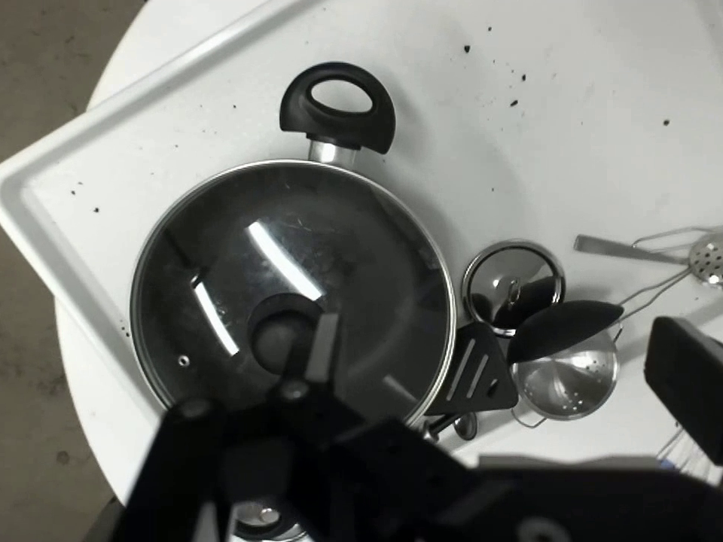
<question>The point at (239, 201): less than 97 centimeters from camera? Format: JSON</question>
<answer>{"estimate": true}</answer>
<question>What's farther from the viewpoint: the point at (272, 49) or the point at (64, 463)? Format: JSON</question>
<answer>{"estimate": "point at (64, 463)"}</answer>
<question>Which object, the point at (30, 471) or the point at (428, 153), has more distance to the camera? Format: JSON</question>
<answer>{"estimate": "point at (30, 471)"}</answer>
<question>Work out how far the point at (531, 273) is from the camera's viewpoint. In centimetres, please. Format: JSON</question>
<answer>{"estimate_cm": 52.8}</answer>
<question>So how far away from us is the point at (596, 130) in this picture, in centimetres? Format: JSON</question>
<answer>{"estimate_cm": 50.5}</answer>
